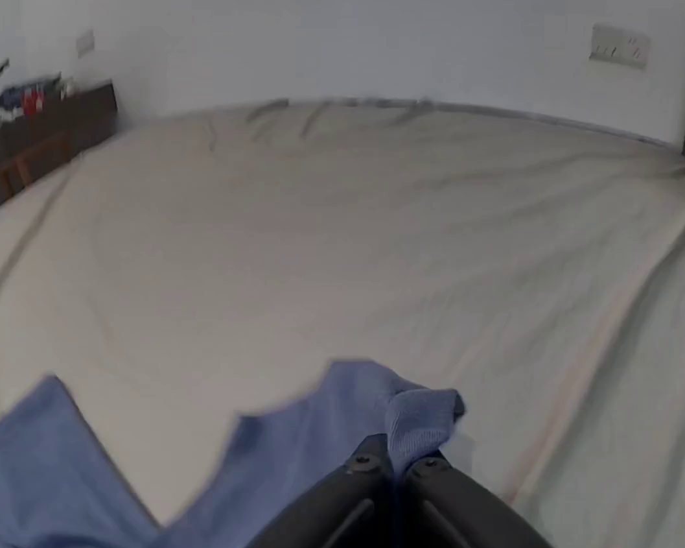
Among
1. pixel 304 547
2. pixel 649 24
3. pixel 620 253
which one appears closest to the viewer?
pixel 304 547

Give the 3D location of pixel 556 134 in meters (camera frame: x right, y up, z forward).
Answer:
(0.438, 0.301, 0.647)

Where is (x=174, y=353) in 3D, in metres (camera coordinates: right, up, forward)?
(-0.136, -0.062, 0.275)

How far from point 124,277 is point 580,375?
1.470ft

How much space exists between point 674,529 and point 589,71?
108.8cm

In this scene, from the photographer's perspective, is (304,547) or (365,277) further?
(365,277)

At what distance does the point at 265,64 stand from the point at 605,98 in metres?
1.09

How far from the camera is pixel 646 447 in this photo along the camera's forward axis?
149mm

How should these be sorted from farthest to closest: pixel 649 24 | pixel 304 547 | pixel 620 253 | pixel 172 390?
pixel 649 24
pixel 620 253
pixel 172 390
pixel 304 547

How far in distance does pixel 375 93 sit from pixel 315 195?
752 millimetres

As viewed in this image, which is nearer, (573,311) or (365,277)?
(573,311)

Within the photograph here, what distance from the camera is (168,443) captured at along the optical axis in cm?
20.9

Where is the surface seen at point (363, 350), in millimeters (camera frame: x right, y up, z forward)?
(14, -54, 254)

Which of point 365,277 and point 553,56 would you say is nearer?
point 365,277

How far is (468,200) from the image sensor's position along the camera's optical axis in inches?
16.59

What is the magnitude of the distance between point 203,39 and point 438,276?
1356 mm

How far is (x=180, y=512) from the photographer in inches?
6.67

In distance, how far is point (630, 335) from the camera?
0.22 metres

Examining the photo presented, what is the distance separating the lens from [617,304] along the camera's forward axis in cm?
24.4

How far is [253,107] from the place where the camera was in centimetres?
115.7

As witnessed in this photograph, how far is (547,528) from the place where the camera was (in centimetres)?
13.4

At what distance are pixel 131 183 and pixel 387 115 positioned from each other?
591 mm

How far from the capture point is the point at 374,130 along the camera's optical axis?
2.359 ft
